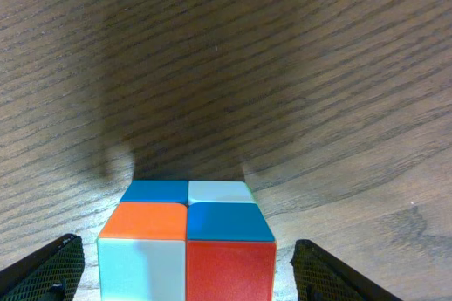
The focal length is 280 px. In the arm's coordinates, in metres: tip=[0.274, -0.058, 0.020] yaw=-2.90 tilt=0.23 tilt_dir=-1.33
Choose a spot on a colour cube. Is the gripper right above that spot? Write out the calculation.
Colour cube: pixel (187, 257)
Going straight down, the gripper lands at: (185, 259)
Offset right in the image ≈ 0.001 m
Offset up in the image ≈ 0.011 m
Image right, in the arm's axes = (cos(yaw), sin(yaw)) = (cos(-2.90), sin(-2.90)) = (-0.971, -0.239)
Image up, in the arm's axes = (-sin(yaw), cos(yaw)) = (0.239, -0.971)
Move = offset right * image right + offset up * image up = 0.001 * (-0.971, -0.239) + 0.011 * (0.239, -0.971) = (0.002, -0.011) m
New position = tip + move = (0.274, -0.058) + (0.002, -0.011) = (0.276, -0.069) m
Length of the move = sqrt(0.002^2 + (-0.011)^2) = 0.011 m
Lined up (within 0.02 m)? 0.011 < 0.02, so yes
